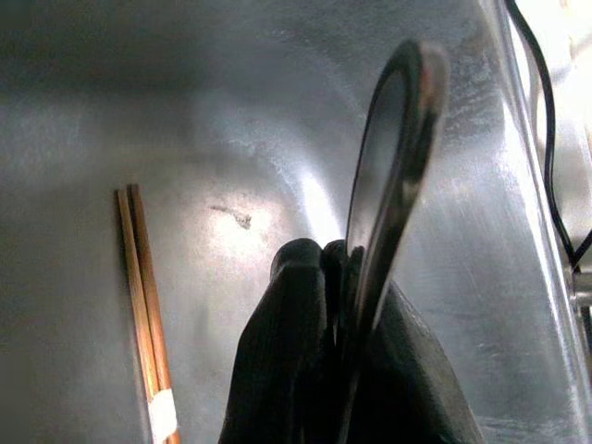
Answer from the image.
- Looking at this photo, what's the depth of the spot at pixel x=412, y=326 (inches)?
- About 2.6 inches
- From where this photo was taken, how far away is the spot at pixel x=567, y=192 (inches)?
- About 12.2 inches
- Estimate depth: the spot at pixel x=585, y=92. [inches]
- About 11.8 inches
